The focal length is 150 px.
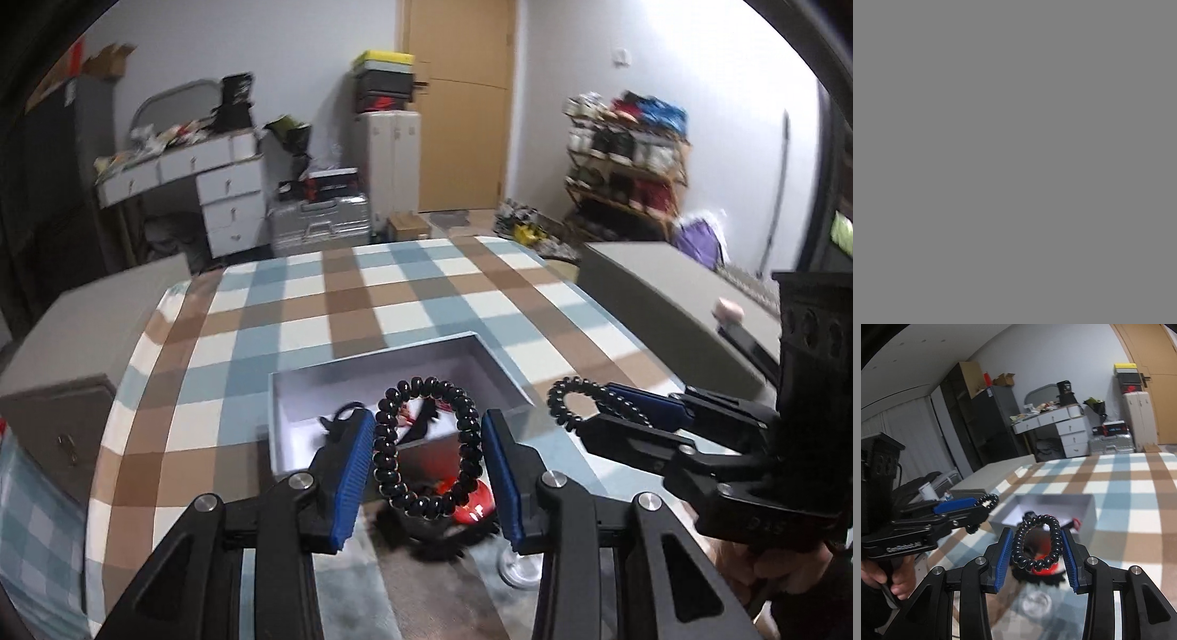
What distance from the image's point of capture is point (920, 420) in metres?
2.740

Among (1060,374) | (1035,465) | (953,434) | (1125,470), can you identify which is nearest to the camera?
(1125,470)

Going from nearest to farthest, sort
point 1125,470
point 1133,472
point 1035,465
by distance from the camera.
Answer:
point 1133,472 < point 1125,470 < point 1035,465

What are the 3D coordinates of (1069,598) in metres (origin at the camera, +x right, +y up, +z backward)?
(0.063, -0.153, -0.145)

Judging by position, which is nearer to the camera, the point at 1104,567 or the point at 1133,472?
the point at 1104,567

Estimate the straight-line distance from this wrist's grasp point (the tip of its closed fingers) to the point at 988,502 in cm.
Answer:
9.6

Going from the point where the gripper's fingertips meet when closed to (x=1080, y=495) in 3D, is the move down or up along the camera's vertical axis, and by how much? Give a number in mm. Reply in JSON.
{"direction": "up", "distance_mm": 22}

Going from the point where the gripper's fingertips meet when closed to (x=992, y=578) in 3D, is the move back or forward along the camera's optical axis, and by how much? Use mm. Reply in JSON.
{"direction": "back", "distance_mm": 59}

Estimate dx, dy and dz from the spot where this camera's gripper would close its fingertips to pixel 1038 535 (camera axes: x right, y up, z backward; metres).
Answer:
(0.011, -0.036, -0.092)

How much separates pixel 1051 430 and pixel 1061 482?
191.6 centimetres

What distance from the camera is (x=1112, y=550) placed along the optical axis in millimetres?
182

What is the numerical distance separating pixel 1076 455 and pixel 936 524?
1859 mm

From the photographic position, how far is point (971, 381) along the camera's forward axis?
7.074 feet

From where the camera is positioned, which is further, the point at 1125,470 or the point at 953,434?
the point at 953,434

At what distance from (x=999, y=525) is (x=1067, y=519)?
0.138 m

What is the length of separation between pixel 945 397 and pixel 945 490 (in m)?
2.153

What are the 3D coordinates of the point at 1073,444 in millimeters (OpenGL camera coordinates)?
(655, 469, -1709)

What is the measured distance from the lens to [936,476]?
2197 mm

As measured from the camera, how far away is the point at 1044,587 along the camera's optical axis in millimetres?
177

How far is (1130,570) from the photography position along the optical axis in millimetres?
53

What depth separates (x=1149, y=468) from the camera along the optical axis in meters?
0.324

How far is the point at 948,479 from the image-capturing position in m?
1.749

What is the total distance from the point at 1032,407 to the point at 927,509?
201.1cm

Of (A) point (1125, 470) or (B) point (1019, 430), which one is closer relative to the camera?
(A) point (1125, 470)

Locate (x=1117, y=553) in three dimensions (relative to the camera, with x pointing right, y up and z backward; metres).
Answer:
(0.147, -0.107, -0.172)

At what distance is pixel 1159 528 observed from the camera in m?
0.160

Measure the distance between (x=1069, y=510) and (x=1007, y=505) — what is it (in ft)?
0.447
